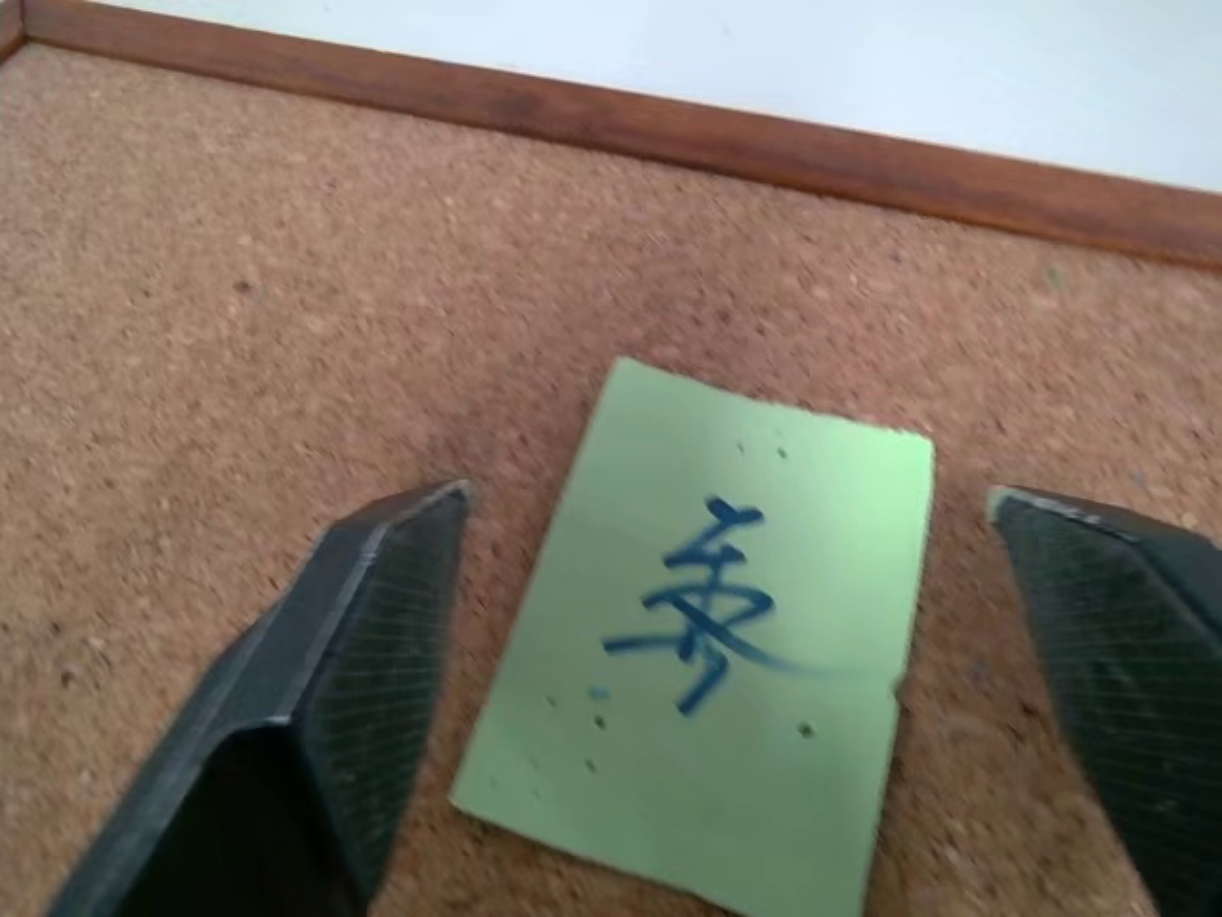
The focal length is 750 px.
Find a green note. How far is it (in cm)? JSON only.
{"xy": [684, 730], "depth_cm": 9.7}
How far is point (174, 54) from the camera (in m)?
0.183
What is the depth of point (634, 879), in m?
0.090
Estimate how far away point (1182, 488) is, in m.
0.109
